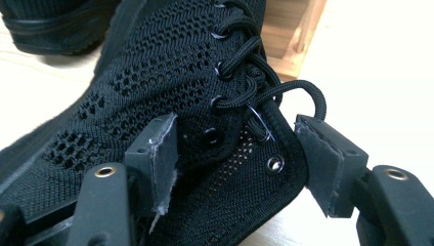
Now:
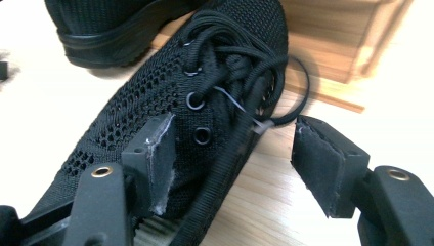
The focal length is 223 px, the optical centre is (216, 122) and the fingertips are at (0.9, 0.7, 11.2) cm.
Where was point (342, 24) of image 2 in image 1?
[281, 11]
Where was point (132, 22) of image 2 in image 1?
[82, 9]
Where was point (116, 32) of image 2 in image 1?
[65, 18]
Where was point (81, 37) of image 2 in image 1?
[27, 22]
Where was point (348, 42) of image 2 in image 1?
[286, 26]
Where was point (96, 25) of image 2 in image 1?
[43, 10]
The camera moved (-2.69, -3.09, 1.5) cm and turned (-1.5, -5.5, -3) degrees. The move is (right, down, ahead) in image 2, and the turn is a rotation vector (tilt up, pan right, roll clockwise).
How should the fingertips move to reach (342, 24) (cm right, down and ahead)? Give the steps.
Match in image 1: (281, 11)
Lens distortion: small
Without the rotation = (281, 11) rotated by (1.5, 5.5, 3) degrees = (312, 4)
Parallax in x = 312 - 342 = -30 px
Pixels from centre = 312 - 216 = 96 px
Depth = (focal length × move right - pixels from centre × move ahead) / parallax = (223 × (-2.69) - 96 × 1.5) / (-30) = (-599.87 - 144) / (-30) = -743.87 / (-30) = 24.8 cm
Right of the camera ≈ 14.1 cm
Down from the camera ≈ -11.1 cm
From the fingertips = (right, down, depth) - fingertips = (14.1, -11.1, 24.8) - (0.9, 0.7, 11.2) = (13.2, -11.8, 13.6) cm
Between the fingers? no
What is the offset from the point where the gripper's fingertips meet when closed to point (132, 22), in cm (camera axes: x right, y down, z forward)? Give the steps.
Match in image 1: (82, 9)
Lens distortion: small
Without the rotation = (82, 9) rotated by (1.5, 5.5, 3) degrees = (114, 1)
Parallax in y = 1 - 22 = -21 px
Pixels from centre = 1 - 122 = -121 px
Depth = (focal length × move down - pixels from centre × move ahead) / parallax = (223 × (-3.09) - (-121) × 1.5) / (-21) = (-689.07 - (-181.5)) / (-21) = -507.57 / (-21) = 24.2 cm
Right of the camera ≈ -9.1 cm
Down from the camera ≈ -11.0 cm
From the fingertips = (right, down, depth) - fingertips = (-9.1, -11.0, 24.2) - (0.9, 0.7, 11.2) = (-10.0, -11.7, 13.0) cm
Between the fingers? no
